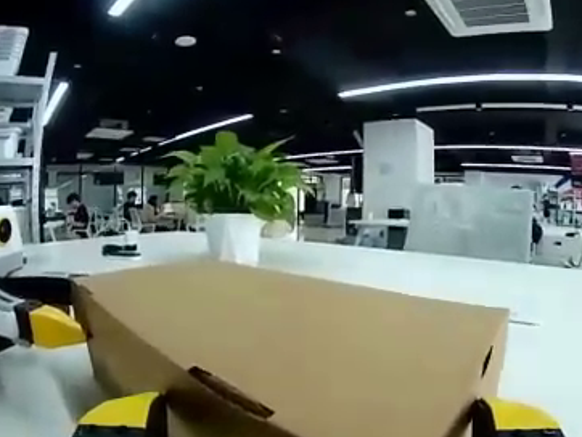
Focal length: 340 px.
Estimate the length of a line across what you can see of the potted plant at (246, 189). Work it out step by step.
True size ≈ 26.9 cm
Endpoints: (200, 215), (293, 164)
Apparent size = √((293 - 200)² + (215 - 164)²) = 106 px
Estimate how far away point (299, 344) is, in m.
0.135
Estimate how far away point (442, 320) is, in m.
0.154
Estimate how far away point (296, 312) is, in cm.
17.1
